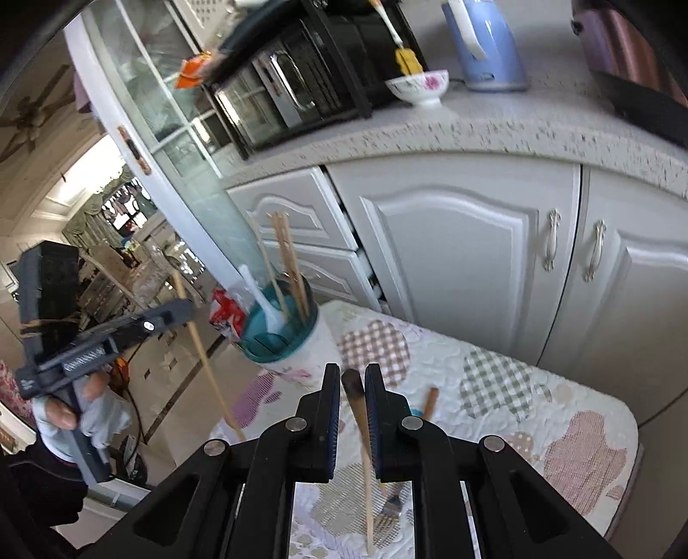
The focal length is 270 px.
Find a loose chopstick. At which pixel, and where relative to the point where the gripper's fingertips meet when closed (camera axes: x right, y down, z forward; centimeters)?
(429,402), offset (10.4, 8.6, 17.9)

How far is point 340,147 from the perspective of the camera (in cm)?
38.3

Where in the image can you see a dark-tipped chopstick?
(365, 456)

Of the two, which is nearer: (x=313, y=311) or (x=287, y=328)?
(x=313, y=311)

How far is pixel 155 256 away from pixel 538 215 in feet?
6.637

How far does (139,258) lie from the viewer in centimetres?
343.9

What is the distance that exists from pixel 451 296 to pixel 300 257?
0.447 metres

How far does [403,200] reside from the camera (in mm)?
430

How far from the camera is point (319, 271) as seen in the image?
76.6 centimetres

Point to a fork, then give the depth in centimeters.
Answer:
(388,507), 23.8 centimeters

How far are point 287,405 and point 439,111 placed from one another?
1.705ft

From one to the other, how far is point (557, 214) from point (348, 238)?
0.436 m

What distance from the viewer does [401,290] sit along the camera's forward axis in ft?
2.157

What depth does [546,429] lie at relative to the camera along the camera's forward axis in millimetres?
219

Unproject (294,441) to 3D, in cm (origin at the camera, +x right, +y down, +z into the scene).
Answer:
(-1.6, 4.1, 7.2)

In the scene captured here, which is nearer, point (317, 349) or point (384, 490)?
point (384, 490)

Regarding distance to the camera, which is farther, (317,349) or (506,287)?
(506,287)

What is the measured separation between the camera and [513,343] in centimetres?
52.1

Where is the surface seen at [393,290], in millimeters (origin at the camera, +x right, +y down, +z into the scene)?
(120, -38, 679)

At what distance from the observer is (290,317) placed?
381mm

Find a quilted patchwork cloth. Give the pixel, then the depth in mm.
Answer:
(536,413), 237 mm

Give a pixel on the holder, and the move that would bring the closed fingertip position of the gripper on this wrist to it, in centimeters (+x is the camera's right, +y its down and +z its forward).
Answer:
(279, 339), offset (-9.8, 1.3, 24.4)
